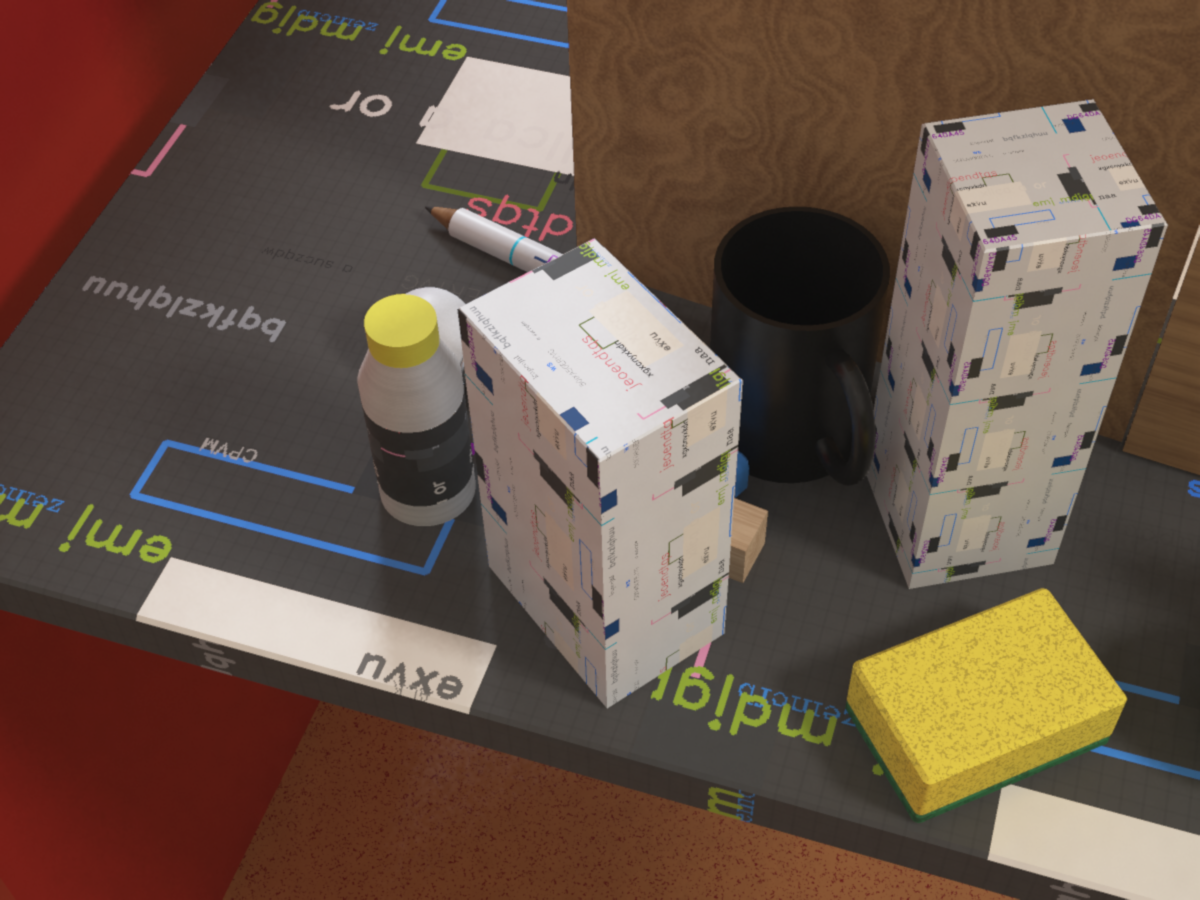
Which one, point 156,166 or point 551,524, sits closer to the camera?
point 551,524

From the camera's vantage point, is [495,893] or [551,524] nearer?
[551,524]

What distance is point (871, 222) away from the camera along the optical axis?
0.75 meters

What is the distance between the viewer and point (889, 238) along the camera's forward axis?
75.5cm

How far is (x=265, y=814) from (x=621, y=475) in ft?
3.29

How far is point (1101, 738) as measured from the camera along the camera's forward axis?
2.215 feet

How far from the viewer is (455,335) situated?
0.78 metres

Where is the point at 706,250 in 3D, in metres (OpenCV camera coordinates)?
(0.052, -0.098, 0.814)

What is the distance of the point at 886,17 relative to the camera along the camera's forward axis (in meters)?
0.67

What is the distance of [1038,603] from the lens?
68.5 centimetres

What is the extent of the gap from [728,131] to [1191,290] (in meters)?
0.21

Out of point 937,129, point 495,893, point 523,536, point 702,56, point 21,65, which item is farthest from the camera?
point 495,893

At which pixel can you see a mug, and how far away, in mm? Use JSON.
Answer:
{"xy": [801, 361], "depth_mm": 706}

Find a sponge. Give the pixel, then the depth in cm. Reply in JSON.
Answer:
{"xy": [982, 704], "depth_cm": 65.5}

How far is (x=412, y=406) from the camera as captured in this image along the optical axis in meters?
0.70

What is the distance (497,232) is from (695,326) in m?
0.12

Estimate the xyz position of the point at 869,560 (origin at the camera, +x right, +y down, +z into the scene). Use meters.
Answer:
(0.121, 0.049, 0.743)

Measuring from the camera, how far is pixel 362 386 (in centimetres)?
70.5

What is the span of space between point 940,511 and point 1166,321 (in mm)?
220
